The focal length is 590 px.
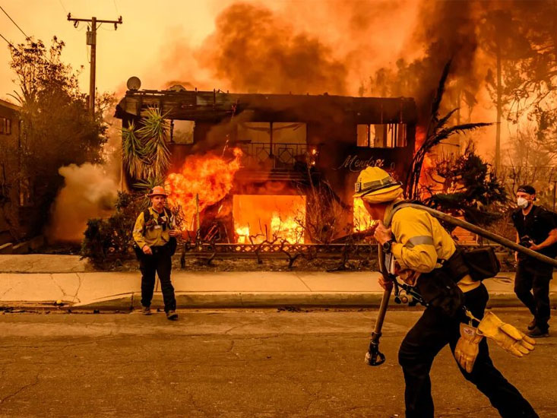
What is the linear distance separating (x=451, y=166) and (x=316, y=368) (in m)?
10.1

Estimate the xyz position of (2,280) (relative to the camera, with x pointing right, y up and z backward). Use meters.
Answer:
(-4.19, -1.09, -8.95)

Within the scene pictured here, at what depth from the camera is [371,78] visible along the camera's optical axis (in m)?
27.1

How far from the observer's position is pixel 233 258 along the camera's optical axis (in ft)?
35.8

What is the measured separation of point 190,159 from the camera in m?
17.6

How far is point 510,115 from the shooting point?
30162mm

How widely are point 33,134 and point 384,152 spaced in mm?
12084

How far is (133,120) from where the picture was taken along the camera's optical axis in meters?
16.5

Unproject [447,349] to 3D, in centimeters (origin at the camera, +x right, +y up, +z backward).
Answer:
(167, -138, -584)

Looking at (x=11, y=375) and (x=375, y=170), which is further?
(x=11, y=375)

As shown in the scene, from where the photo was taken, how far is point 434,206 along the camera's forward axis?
41.5 feet

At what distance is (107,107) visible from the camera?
30879 mm

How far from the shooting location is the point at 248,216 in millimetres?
19055

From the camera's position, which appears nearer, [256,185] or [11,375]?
[11,375]

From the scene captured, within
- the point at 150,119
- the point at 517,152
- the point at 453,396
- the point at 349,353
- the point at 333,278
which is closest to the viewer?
the point at 453,396

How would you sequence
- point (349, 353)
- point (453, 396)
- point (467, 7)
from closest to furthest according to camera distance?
point (453, 396)
point (349, 353)
point (467, 7)

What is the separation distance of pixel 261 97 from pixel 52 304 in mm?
11634

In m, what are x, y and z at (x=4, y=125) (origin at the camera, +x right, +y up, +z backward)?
(-10.81, 3.29, -23.29)

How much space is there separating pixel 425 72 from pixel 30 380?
19727 millimetres

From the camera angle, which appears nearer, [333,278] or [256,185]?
[333,278]

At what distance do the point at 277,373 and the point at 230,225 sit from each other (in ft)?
42.1

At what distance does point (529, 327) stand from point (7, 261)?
8243 millimetres

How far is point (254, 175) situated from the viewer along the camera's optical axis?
17854mm
